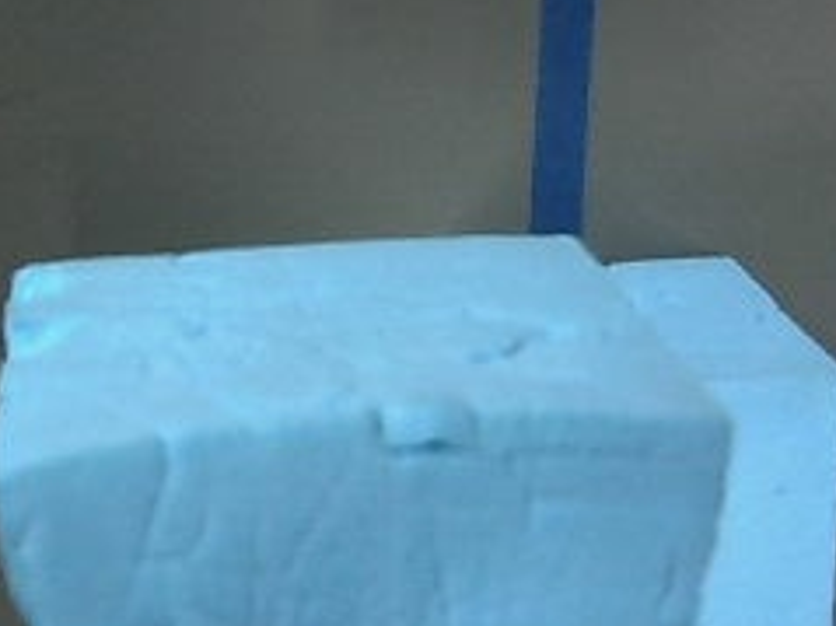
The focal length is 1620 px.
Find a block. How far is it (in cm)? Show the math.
Position in the image: (355, 519)
Opposite edges: (12, 580), (697, 580)
Size in the image = 697 - 12 = 685 px
Real size ~ 5.6 cm
Depth = focal length * real size / size in the image = 1620 * 5.6 / 685 = 13.2 cm
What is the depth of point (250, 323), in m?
0.150
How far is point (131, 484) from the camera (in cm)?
12.8
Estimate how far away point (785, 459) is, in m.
0.235
